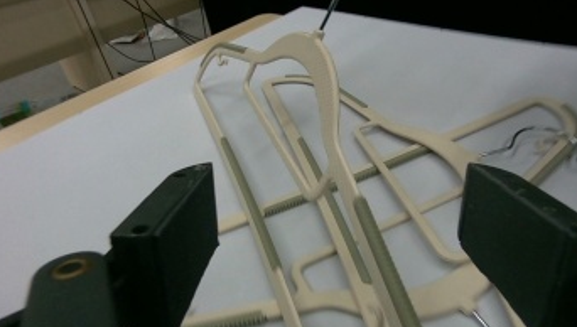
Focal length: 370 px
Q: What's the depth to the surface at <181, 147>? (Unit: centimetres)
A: 35.0 centimetres
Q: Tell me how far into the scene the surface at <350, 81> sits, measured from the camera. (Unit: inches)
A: 16.1 inches
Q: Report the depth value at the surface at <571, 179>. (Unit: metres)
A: 0.256 metres
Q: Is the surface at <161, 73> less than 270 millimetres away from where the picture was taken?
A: no
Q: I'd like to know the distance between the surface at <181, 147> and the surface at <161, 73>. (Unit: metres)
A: 0.227 metres
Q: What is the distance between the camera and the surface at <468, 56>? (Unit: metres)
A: 0.421 metres
